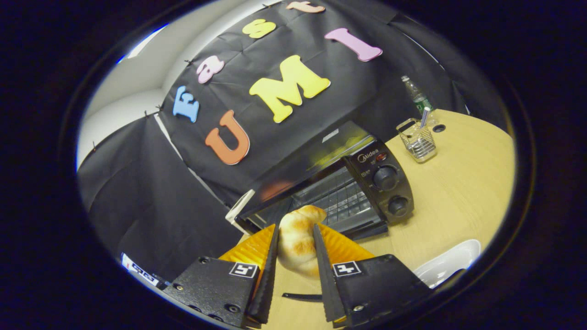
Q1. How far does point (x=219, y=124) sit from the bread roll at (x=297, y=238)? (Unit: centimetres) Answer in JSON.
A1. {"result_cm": 87.9}

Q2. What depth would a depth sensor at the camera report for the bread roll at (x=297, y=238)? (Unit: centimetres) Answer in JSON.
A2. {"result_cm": 11.6}

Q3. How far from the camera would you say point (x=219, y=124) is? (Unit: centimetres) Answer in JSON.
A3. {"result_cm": 77.0}

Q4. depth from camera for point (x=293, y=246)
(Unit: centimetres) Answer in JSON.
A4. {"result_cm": 10.8}

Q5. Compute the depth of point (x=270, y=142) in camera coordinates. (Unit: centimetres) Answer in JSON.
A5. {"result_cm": 75.0}

